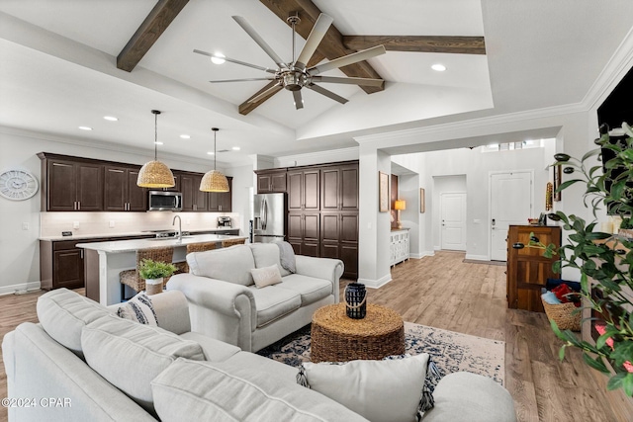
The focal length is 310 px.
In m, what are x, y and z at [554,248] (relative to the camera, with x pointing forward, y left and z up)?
(0.96, -0.74, -0.12)

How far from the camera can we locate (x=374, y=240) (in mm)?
5215

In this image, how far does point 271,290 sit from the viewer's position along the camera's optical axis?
3166 millimetres

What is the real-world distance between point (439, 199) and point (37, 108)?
9799mm

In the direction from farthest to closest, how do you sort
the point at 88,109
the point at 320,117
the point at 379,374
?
the point at 320,117, the point at 88,109, the point at 379,374

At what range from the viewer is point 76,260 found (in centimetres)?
510

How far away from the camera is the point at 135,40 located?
114 inches

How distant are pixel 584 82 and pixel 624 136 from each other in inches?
52.1

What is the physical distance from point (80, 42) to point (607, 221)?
5.07 m

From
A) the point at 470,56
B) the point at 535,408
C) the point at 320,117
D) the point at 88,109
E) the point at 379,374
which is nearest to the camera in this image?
the point at 379,374

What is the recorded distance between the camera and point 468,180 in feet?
27.6

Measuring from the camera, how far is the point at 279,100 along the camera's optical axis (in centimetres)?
463

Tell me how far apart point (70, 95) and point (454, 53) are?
14.0 ft

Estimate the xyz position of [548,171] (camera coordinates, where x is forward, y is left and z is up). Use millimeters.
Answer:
(6676, -4995, 852)

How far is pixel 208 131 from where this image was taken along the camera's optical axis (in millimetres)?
5145

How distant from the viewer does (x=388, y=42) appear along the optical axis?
10.5 ft

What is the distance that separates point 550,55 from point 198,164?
718cm

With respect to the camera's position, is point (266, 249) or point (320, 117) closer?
point (266, 249)

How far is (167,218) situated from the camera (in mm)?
7066

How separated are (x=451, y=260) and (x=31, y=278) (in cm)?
871

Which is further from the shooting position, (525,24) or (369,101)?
(369,101)

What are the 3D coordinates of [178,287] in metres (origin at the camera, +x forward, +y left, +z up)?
(2.79, 1.24, -0.69)
